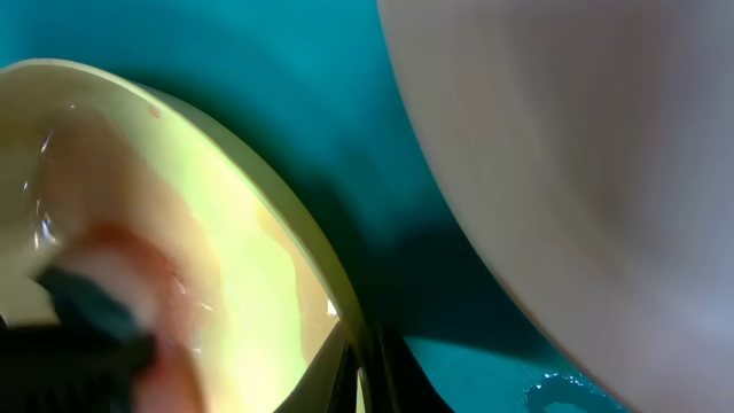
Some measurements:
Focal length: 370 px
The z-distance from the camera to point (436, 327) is 10.0 cm.
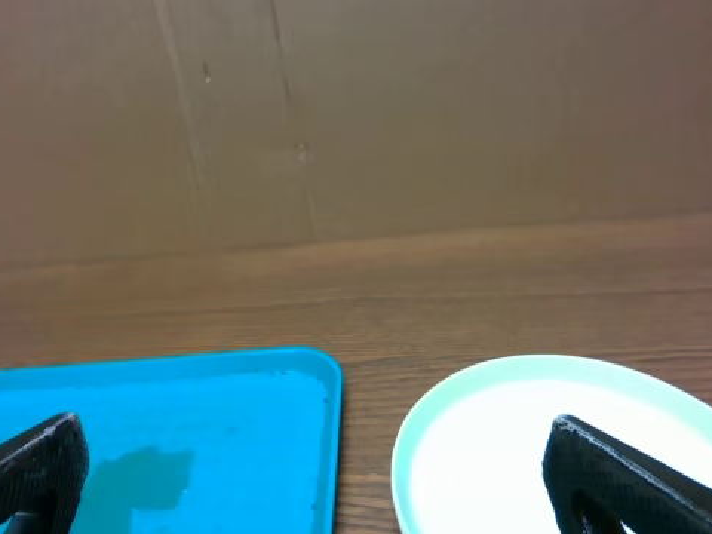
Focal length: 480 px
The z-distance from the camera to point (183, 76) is 59.3 cm.
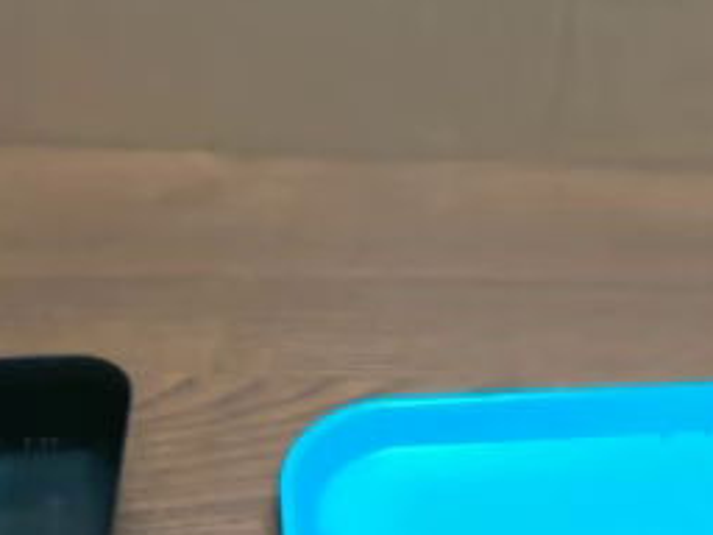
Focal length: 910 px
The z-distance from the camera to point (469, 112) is 62.4 cm.
